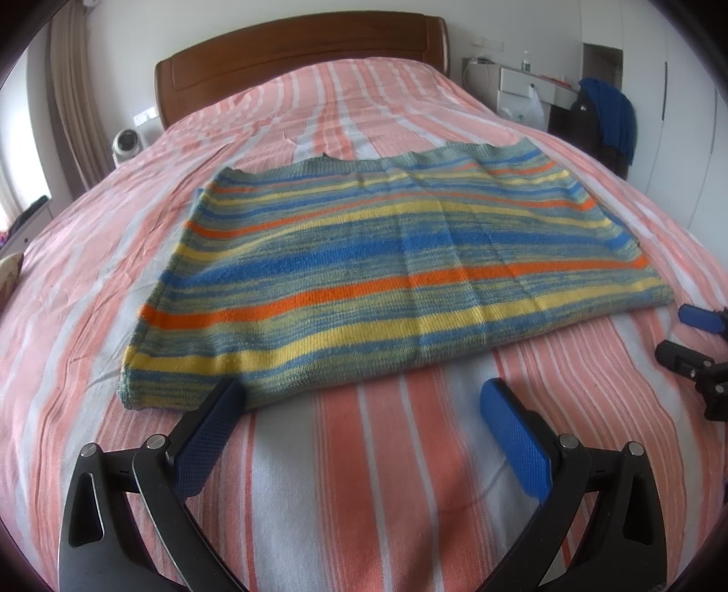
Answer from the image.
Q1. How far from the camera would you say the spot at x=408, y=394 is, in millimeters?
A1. Around 94 millimeters.

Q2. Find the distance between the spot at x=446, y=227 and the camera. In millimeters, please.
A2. 166 millimeters.

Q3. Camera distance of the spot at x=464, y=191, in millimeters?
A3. 210 millimeters or so.

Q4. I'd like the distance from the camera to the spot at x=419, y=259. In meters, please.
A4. It's 0.142 meters away.

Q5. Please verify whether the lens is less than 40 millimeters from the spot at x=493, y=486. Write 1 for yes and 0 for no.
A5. 0

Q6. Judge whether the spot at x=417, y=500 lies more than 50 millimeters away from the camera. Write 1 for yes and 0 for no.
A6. 1

